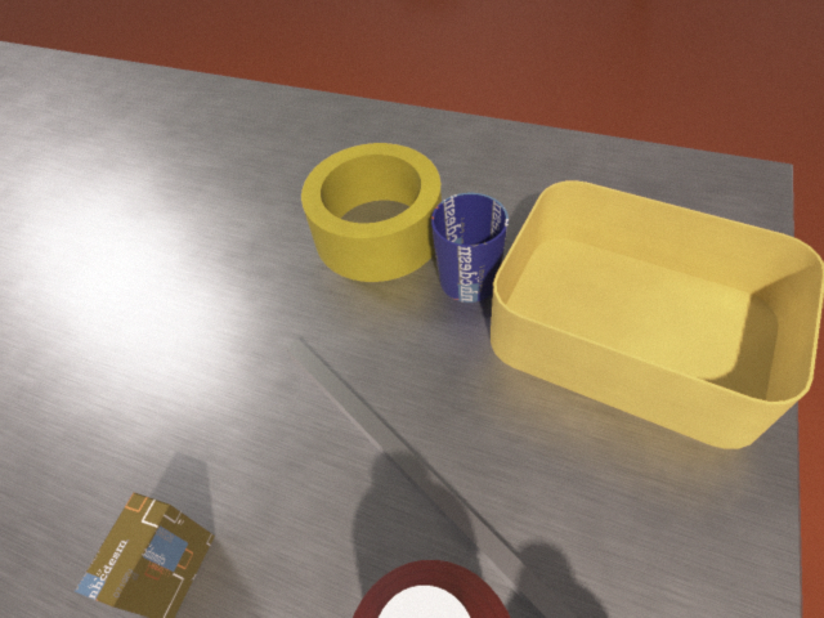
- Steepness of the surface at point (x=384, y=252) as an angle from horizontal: 90°
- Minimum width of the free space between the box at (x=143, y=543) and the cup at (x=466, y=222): 0.214 m
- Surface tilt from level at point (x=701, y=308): 0°
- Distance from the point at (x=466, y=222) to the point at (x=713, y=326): 0.182 m
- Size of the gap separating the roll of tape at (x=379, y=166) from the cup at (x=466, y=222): 0.012 m
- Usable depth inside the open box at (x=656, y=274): 0.056 m
